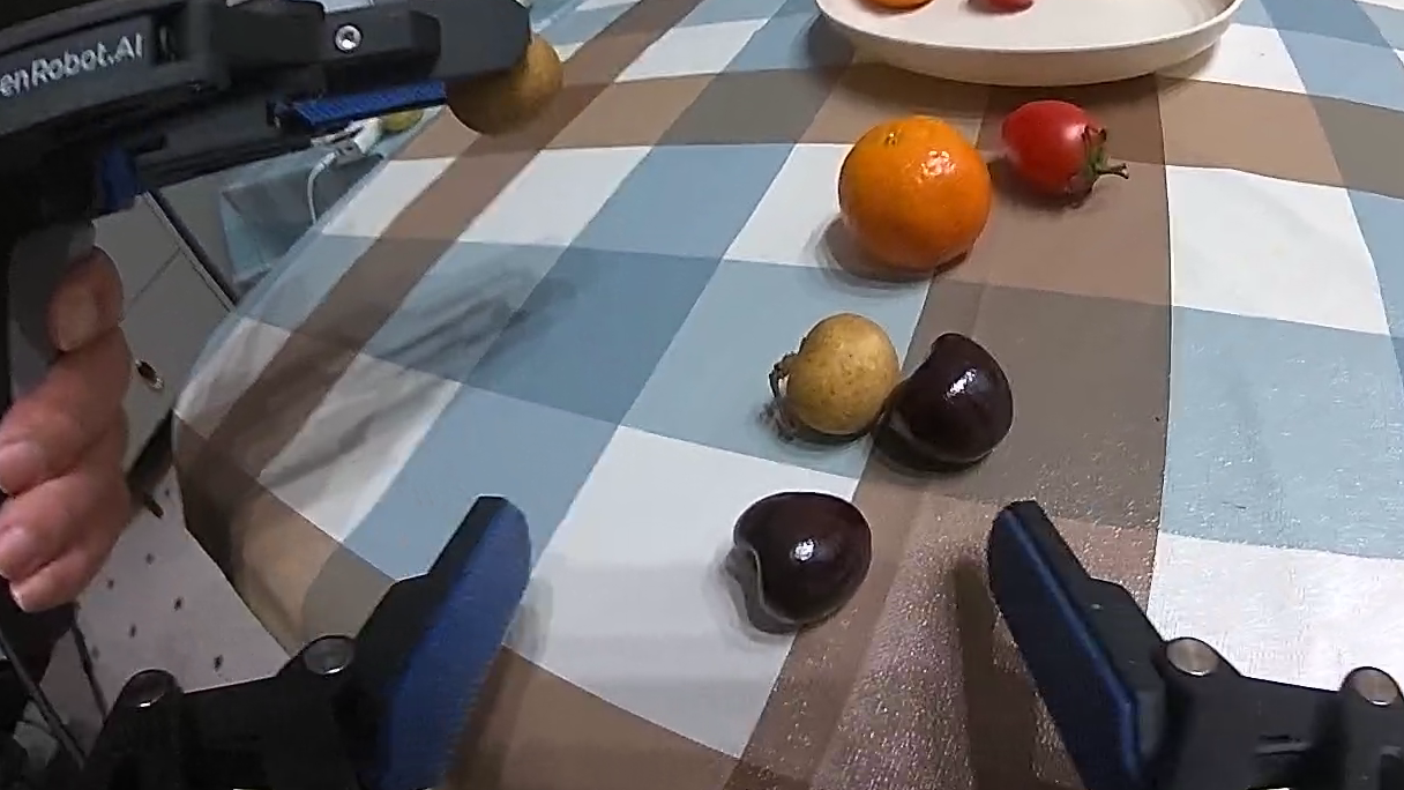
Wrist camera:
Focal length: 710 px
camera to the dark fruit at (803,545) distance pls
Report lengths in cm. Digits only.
12.2
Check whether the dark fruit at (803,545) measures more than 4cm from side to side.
no
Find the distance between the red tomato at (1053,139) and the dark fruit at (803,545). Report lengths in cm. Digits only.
13.7
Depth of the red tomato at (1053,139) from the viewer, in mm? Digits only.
186
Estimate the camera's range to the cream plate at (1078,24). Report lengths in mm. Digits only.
271
